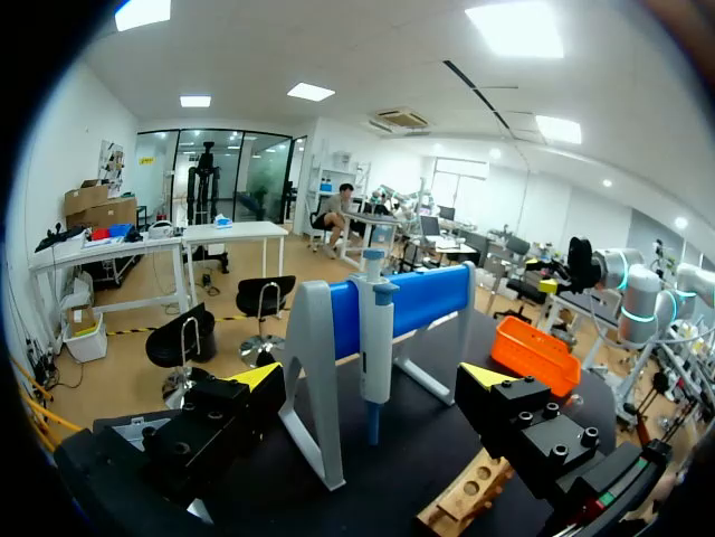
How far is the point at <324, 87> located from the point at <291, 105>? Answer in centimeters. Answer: Approx. 117.2 cm.
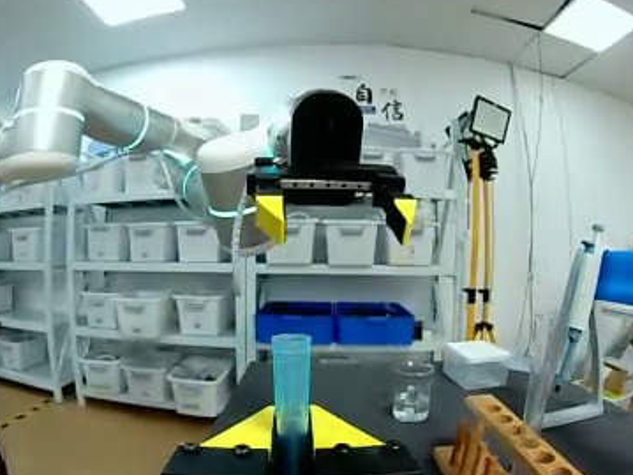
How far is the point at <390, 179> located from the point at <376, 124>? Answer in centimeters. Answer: Approx. 237.3 cm.
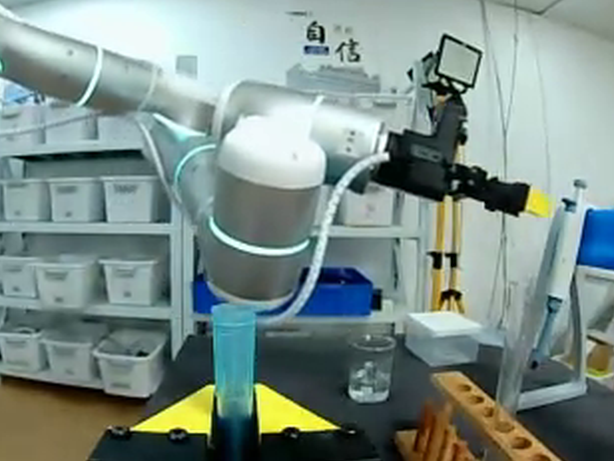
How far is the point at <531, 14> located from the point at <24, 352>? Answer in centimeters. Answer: Approx. 416.8 cm.
